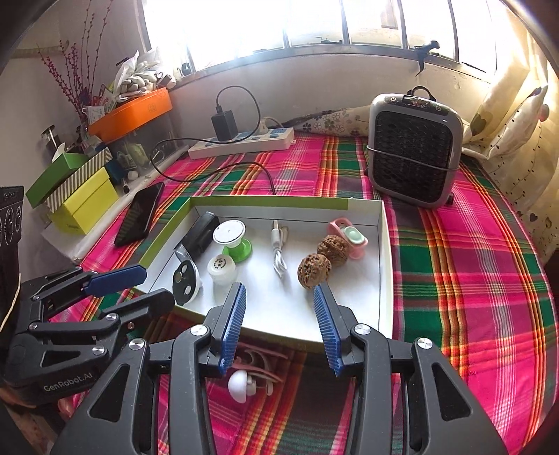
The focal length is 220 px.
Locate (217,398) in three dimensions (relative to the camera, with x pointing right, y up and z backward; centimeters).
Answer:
(-4.7, -12.9, -12.8)

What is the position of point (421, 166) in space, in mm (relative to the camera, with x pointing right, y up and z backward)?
(163, 77, -196)

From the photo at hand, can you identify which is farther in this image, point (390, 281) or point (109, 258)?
point (109, 258)

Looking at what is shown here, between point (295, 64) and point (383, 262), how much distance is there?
473 millimetres

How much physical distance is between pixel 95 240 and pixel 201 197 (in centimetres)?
28.9

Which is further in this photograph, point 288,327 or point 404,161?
point 404,161

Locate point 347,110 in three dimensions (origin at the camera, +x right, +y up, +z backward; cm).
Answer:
(14.9, 26.5, -38.7)

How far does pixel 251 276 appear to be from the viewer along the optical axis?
20.8cm

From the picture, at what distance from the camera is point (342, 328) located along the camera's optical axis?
79mm

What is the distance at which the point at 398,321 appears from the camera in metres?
0.148

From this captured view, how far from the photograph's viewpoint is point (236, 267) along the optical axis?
219mm

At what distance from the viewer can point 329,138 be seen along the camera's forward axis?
43.2 cm

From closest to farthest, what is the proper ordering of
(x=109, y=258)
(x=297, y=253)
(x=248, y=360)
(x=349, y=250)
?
(x=248, y=360) → (x=349, y=250) → (x=297, y=253) → (x=109, y=258)

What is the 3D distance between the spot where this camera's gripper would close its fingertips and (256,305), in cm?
6.5

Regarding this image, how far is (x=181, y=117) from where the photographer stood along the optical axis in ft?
1.804

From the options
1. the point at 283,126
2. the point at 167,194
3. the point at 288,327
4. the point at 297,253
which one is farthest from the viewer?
the point at 283,126

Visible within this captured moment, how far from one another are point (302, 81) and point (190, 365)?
545 millimetres

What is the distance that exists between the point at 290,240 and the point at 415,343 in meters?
0.176

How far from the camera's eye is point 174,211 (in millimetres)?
324

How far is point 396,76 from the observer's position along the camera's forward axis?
0.329m

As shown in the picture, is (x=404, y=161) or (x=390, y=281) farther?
(x=404, y=161)

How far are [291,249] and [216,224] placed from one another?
9.6cm

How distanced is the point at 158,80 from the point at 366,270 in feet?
2.174

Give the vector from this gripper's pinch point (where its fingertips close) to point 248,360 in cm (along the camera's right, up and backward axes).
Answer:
(-2.3, -5.6, -0.9)

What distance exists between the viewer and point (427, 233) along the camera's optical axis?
0.674 feet

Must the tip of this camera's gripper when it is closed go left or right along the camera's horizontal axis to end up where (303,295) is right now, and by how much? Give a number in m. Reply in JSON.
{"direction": "right", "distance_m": 0.021}

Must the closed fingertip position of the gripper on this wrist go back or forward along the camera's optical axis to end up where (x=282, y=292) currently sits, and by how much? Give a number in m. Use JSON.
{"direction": "forward", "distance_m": 0.060}
